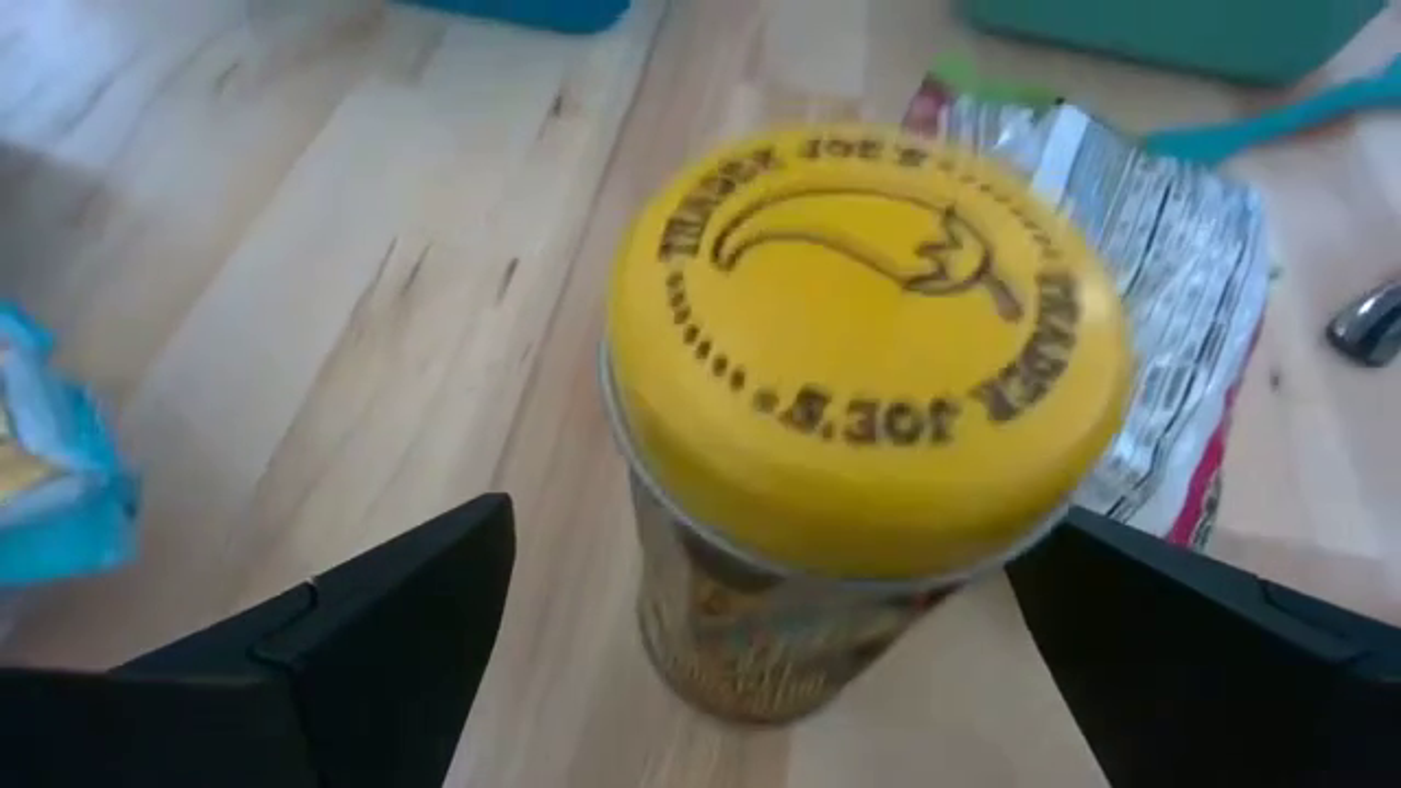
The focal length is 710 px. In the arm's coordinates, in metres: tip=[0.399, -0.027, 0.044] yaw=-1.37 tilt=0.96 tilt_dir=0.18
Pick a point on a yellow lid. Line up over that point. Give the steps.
Yellow lid: pixel (865, 373)
Going straight down, the gripper lands at: (771, 524)
Error right in the picture ≈ 0.002 m
Error up in the picture ≈ -0.013 m (as if seen from straight overhead; perspective puts the point's pixel above the landing spot)
Picture right, in the arm's axes = (cos(yaw), sin(yaw)) = (cos(-1.37), sin(-1.37)) = (0.199, -0.980)
Picture up, in the arm's axes = (-sin(yaw), cos(yaw)) = (0.980, 0.199)
Move = error right × picture right + error up × picture up = 0.002 × (0.199, -0.980) + (-0.013) × (0.980, 0.199) = (-0.012, -0.005) m
Target = tip + move = (0.399, -0.027) + (-0.012, -0.005) = (0.387, -0.032) m
Distance to move = √((-0.012)² + (-0.005)²) = 0.013 m
Lined up before the move (within 0.02 m)? 0.013 < 0.02, so yes
